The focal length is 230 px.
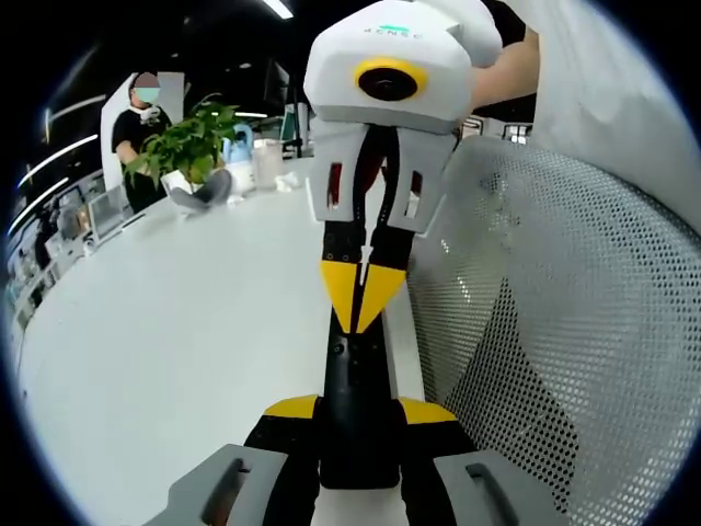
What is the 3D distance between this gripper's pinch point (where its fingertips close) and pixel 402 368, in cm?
3.6

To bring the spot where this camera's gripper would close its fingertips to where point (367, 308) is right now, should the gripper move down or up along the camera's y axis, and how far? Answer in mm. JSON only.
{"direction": "up", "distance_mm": 37}

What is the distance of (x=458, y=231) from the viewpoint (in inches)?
7.99

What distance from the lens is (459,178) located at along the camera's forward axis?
20.7 centimetres

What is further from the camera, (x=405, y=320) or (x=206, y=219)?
(x=206, y=219)

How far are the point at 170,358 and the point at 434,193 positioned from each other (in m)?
0.232

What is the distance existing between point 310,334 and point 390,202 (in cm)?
11.3

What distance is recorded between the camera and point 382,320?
0.182 meters

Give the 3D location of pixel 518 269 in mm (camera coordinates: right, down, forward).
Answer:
(114, -12, 142)

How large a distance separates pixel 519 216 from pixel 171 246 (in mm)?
502

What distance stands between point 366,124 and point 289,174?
487mm

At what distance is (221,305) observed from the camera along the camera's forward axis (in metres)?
0.195

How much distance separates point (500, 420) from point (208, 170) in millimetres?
736

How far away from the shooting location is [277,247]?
0.288 meters

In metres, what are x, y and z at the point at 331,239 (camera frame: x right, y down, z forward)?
(-0.017, -0.025, 0.126)

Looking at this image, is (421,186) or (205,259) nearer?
(421,186)

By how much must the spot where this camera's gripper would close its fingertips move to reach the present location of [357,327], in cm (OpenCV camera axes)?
(-0.1, -2.4, 2.1)

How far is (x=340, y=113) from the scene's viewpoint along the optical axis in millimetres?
95

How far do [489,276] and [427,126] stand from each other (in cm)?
12.1

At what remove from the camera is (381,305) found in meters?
0.135

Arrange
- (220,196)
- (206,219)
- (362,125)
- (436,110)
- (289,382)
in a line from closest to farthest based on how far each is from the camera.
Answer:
(436,110) → (362,125) → (289,382) → (206,219) → (220,196)

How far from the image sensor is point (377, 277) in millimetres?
129

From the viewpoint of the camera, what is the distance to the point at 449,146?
10.6 cm

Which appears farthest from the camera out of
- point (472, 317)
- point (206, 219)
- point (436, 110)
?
point (206, 219)

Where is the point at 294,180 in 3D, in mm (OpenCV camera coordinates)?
(-173, -263, 523)

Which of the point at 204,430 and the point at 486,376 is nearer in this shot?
the point at 204,430

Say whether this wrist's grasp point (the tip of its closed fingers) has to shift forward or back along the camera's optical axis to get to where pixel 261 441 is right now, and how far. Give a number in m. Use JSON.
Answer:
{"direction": "back", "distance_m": 0.059}
